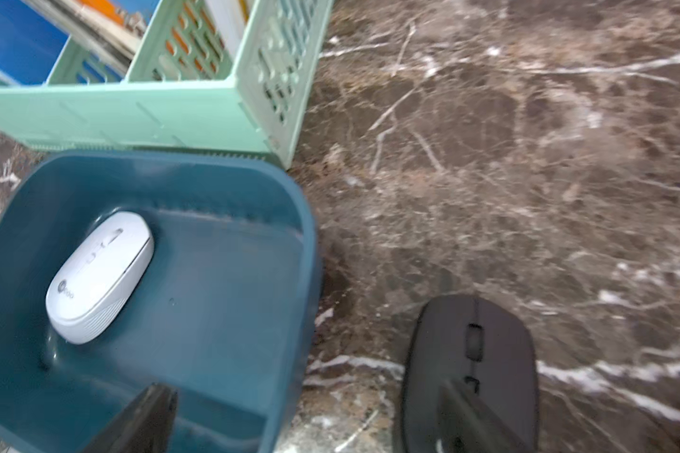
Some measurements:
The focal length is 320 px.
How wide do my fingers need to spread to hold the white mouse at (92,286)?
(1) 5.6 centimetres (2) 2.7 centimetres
(1)
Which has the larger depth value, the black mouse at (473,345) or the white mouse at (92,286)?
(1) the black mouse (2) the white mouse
(2)
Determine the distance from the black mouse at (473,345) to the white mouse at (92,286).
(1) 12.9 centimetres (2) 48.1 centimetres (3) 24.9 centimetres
(3)
